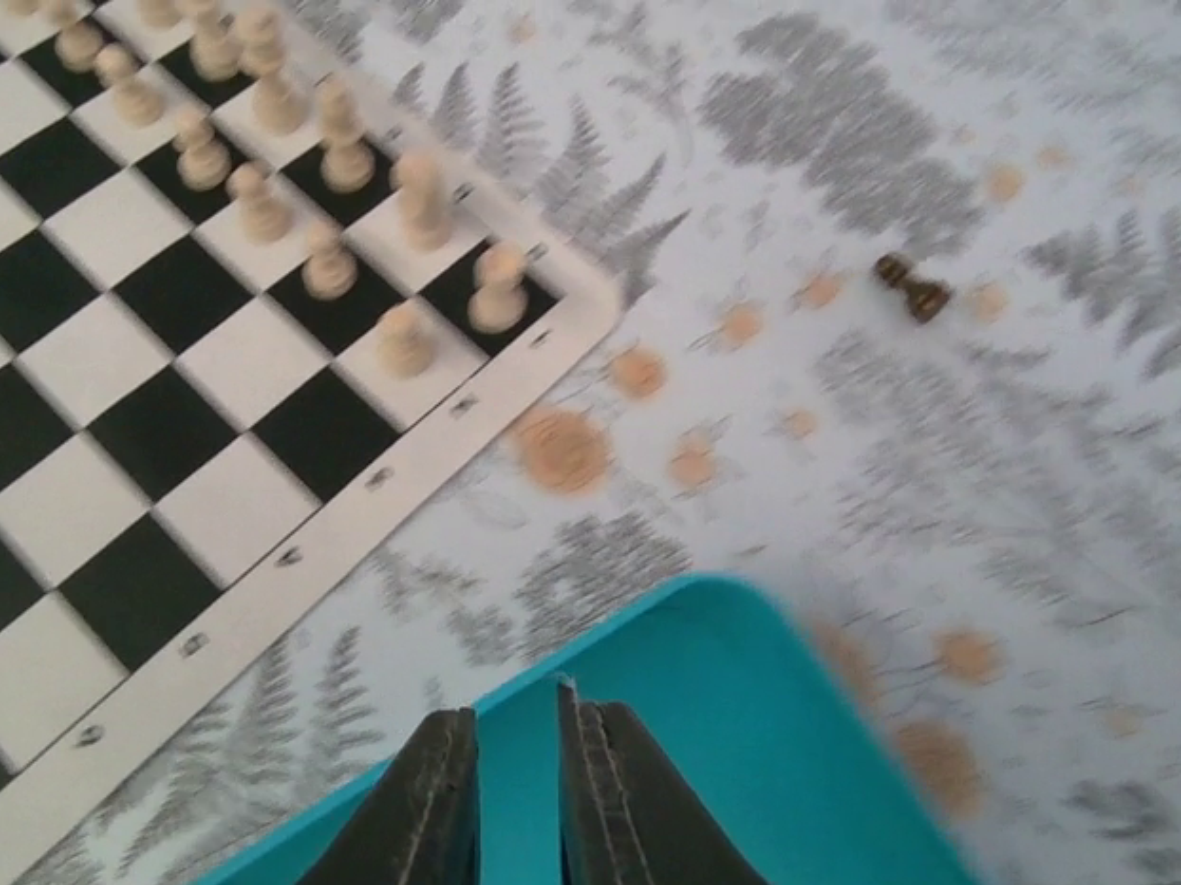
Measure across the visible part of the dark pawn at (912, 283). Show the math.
True size ≈ 2.9 cm
Edges: (882, 254), (939, 310)
Size in pixels = √((939 − 882)² + (310 − 254)²) = 80 px
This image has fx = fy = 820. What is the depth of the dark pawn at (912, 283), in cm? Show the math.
Distance from the camera = focal length × true size / size in pixels = 820 × 2.9 / 80 = 29.7 cm
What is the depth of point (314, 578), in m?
0.250
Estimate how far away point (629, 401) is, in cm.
27.8
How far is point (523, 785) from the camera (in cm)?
23.2
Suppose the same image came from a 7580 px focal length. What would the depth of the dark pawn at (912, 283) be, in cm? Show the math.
Distance from the camera = focal length × true size / size in pixels = 7580 × 2.9 / 80 = 274.8 cm
